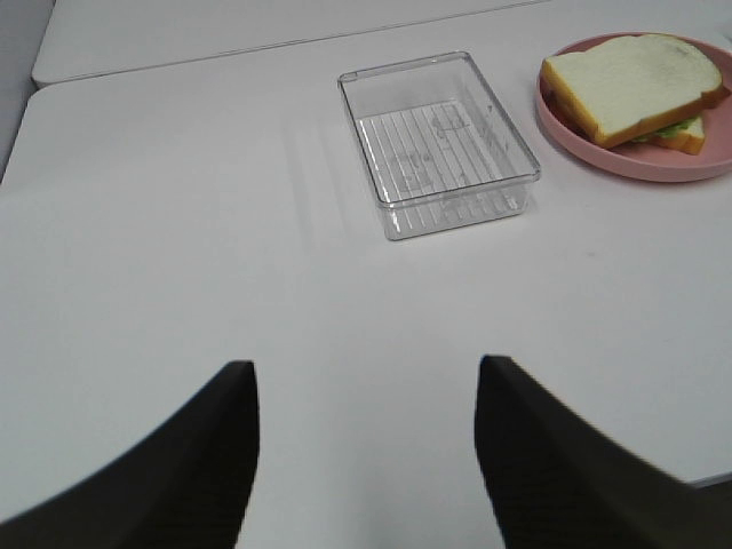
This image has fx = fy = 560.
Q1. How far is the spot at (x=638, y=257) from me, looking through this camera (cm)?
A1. 44.5 cm

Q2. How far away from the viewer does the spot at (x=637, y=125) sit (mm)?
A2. 490 mm

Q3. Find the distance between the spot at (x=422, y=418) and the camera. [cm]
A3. 37.0 cm

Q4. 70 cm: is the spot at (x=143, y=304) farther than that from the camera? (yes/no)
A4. No

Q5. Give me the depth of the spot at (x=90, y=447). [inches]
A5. 14.7 in

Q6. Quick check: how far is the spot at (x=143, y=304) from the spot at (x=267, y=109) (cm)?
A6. 26.1 cm

